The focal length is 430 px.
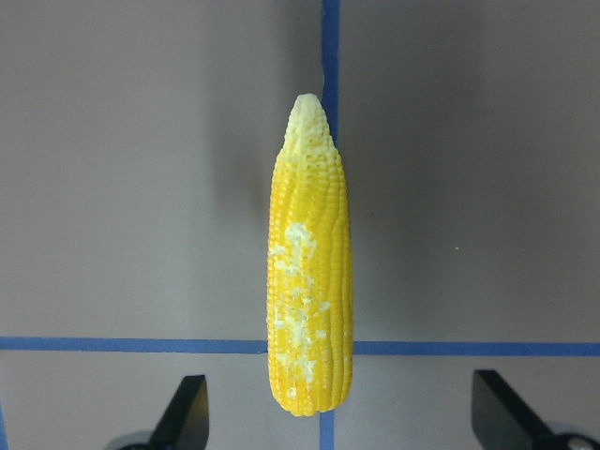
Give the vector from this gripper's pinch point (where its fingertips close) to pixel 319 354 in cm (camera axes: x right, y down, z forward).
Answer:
(-0.3, 1.5, 8.6)

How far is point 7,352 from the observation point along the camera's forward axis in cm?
30.4

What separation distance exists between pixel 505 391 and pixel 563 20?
22.8 centimetres

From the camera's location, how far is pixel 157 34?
0.842ft

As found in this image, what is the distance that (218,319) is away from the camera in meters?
0.295

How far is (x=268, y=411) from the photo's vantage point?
0.309 metres

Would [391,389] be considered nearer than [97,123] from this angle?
No

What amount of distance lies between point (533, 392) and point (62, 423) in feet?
1.104

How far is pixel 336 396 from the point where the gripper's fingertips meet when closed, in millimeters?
105

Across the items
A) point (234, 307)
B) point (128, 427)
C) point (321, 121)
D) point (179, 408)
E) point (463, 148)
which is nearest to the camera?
point (179, 408)

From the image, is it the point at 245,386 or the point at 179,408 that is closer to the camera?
the point at 179,408

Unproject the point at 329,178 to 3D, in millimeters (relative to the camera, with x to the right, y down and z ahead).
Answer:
(15, -26, 235)

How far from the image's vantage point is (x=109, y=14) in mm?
255

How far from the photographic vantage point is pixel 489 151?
0.267m

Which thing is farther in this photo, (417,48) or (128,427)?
(128,427)

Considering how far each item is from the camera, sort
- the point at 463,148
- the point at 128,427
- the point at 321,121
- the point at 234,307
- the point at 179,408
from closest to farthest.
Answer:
1. the point at 179,408
2. the point at 321,121
3. the point at 463,148
4. the point at 234,307
5. the point at 128,427

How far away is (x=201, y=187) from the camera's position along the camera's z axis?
0.906ft

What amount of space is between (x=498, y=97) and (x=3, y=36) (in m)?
0.299

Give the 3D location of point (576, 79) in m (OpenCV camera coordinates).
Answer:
(0.163, -0.088, 0.258)

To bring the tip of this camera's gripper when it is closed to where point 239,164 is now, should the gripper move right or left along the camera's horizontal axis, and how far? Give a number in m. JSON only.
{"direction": "left", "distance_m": 0.052}

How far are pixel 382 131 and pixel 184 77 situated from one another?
0.407 feet

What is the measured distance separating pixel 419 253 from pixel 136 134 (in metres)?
0.194

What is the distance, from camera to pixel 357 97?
0.860 feet

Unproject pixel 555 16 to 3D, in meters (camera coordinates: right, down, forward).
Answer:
(0.146, -0.122, 0.250)

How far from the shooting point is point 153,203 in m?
0.279

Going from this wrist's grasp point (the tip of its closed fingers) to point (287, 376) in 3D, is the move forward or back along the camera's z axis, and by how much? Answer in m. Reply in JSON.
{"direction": "forward", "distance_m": 0.092}

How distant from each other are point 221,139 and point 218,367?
0.511ft
